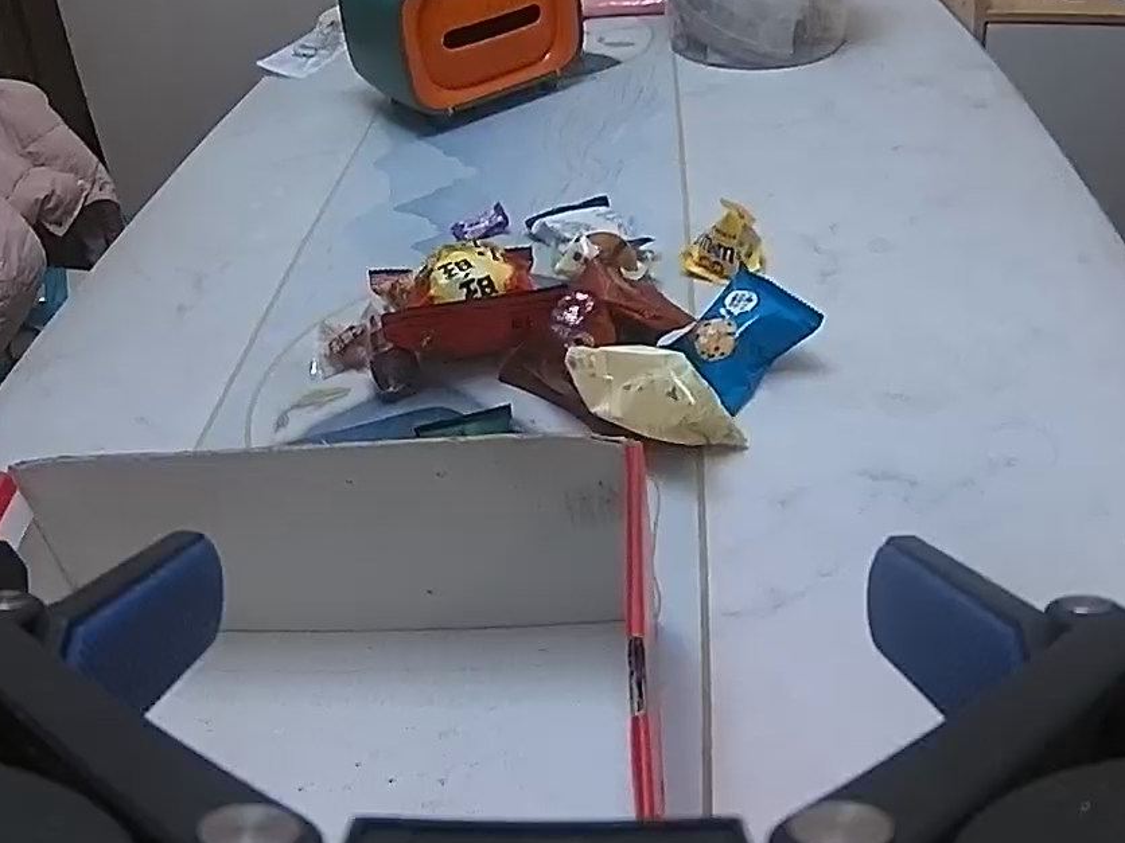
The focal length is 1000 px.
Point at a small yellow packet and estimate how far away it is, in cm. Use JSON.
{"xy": [649, 391], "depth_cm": 49.3}
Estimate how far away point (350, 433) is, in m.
0.567
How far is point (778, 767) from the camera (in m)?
0.360
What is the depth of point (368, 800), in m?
0.366
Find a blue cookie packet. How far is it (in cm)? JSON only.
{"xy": [754, 319], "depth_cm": 54.7}
